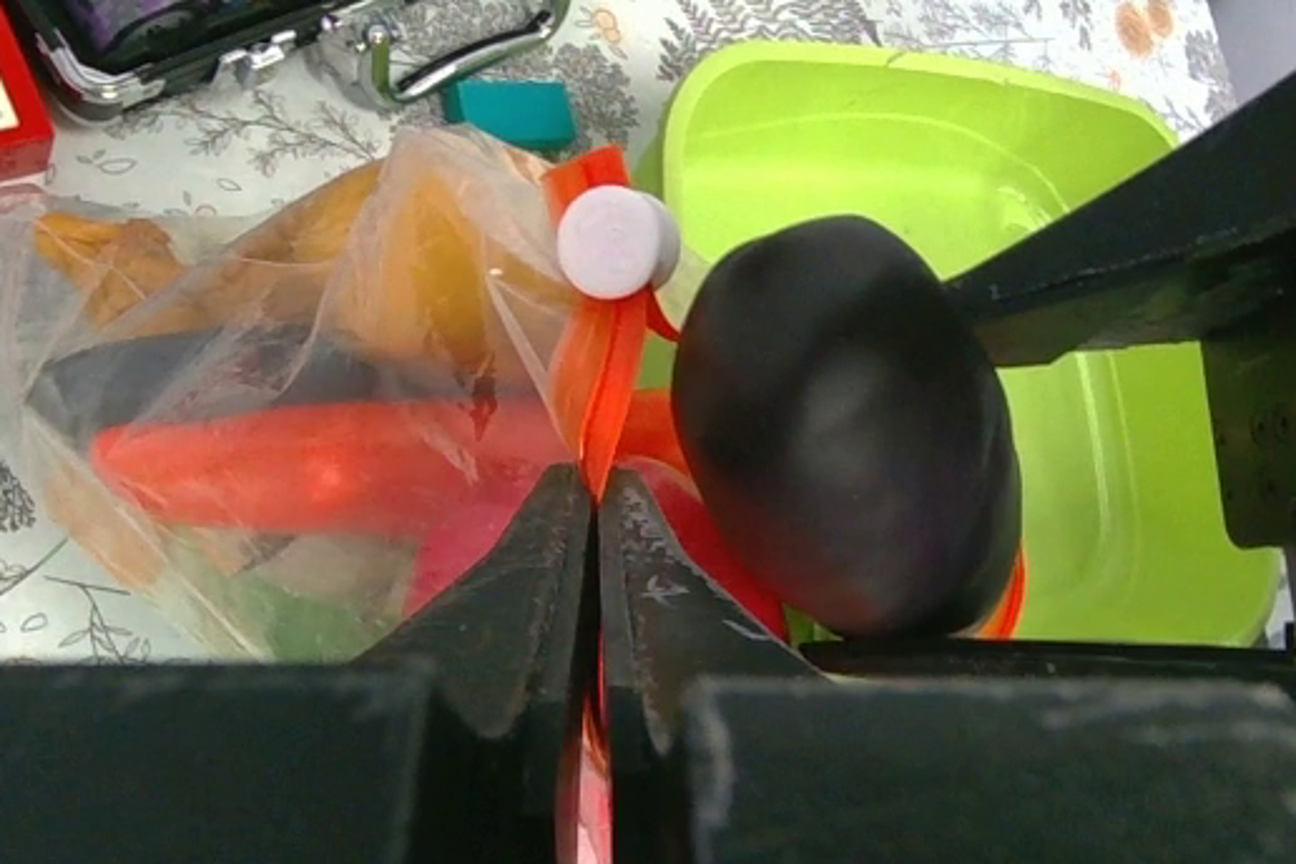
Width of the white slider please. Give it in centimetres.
1.6 centimetres
